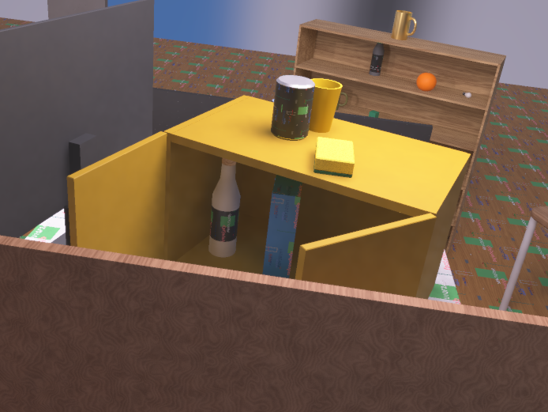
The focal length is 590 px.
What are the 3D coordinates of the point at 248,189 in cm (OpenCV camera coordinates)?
(-6.3, -4.1, 145.7)

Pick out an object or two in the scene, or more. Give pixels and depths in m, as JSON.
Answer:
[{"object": "cup", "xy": [324, 104], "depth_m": 1.160}, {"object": "monitor", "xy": [46, 111], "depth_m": 1.036}, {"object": "sponge", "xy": [334, 157], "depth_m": 1.009}, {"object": "can", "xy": [292, 107], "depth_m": 1.104}]

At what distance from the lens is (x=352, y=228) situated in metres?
1.365

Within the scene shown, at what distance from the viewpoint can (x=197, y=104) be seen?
191.5 cm

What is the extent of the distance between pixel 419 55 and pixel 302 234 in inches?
56.65

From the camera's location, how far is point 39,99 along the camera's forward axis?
3.308 feet

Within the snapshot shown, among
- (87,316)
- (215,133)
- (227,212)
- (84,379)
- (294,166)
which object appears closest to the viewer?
(87,316)

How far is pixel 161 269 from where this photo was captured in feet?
2.533

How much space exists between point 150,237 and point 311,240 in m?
0.413

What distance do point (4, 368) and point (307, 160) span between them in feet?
1.938

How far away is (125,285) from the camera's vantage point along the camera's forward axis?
2.592 ft

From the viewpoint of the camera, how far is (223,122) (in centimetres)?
119.0

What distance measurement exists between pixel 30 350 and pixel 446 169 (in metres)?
0.764

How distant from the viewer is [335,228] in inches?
54.54

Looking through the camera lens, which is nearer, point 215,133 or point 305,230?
point 215,133

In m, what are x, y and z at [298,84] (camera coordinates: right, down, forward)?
(0.045, -0.226, 1.094)

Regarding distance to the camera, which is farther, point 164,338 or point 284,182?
point 284,182

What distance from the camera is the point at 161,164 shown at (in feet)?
3.679
